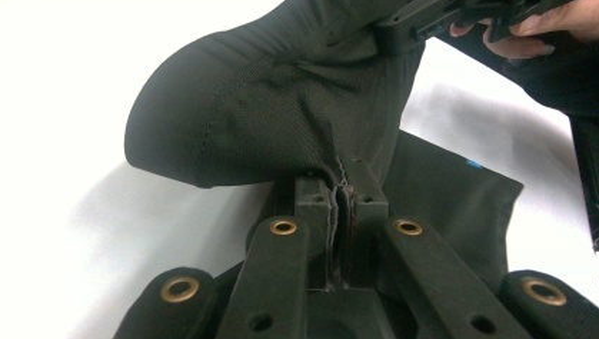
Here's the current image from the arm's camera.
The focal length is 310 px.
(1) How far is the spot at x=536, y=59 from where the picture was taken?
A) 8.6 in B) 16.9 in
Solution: A
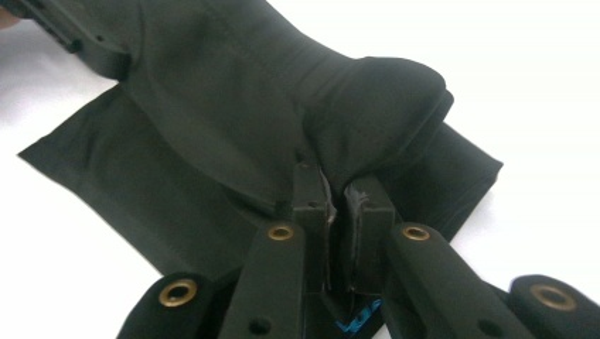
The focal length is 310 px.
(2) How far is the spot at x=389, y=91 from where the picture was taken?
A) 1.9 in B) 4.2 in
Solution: B
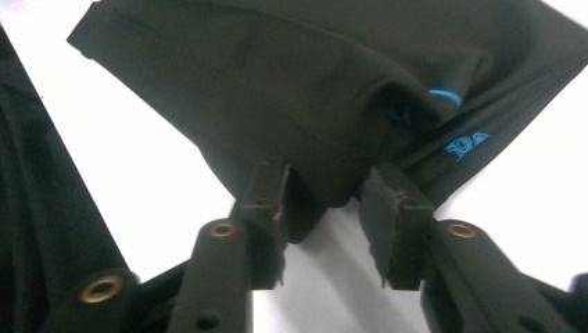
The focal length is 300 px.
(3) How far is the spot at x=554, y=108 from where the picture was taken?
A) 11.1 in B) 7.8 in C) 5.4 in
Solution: C
